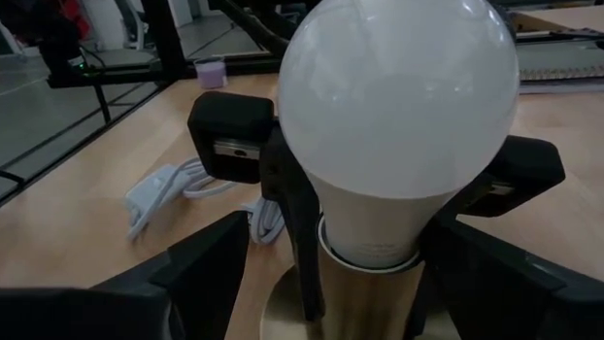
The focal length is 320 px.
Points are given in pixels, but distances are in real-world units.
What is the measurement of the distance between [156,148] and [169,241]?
16.7 centimetres

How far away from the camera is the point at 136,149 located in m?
0.366

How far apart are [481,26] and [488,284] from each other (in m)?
0.058

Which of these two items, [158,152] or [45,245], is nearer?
[45,245]

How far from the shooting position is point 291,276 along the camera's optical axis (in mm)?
194

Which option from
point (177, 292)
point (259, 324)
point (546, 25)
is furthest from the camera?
point (546, 25)

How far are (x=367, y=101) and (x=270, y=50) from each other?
0.524 metres

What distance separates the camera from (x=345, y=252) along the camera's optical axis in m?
0.105

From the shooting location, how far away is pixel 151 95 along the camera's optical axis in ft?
1.733

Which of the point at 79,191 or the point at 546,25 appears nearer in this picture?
the point at 79,191

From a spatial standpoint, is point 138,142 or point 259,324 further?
point 138,142

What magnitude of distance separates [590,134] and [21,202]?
0.545m

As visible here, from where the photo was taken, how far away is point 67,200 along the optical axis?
292 millimetres

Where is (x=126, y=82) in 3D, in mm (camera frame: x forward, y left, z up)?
(598, 332, 166)

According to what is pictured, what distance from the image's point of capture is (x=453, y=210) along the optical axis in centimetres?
14.1

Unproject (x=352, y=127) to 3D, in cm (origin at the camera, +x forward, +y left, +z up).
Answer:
(6.9, -1.1, 0.9)

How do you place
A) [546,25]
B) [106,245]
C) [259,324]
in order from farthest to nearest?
[546,25] → [106,245] → [259,324]

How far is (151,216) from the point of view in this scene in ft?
0.798

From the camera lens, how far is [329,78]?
0.231 ft

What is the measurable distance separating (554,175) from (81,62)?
0.760 m

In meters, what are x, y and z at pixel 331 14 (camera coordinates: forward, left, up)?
(0.074, -0.007, 0.037)

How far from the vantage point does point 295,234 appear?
139 mm

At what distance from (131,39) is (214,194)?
3.538m
